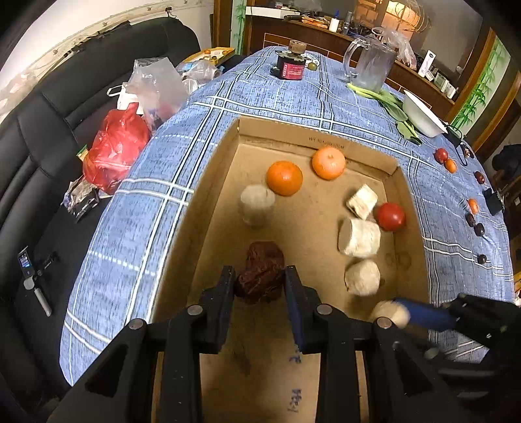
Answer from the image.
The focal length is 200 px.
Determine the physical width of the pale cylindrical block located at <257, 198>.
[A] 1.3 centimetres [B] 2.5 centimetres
B
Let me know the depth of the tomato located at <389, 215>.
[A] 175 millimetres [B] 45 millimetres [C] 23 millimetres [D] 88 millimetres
A
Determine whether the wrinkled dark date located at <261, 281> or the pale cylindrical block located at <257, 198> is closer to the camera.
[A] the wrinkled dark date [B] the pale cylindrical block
A
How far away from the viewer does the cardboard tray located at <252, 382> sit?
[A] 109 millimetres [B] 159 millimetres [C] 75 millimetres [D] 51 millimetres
A
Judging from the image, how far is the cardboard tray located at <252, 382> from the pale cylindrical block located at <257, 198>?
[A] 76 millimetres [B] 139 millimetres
B
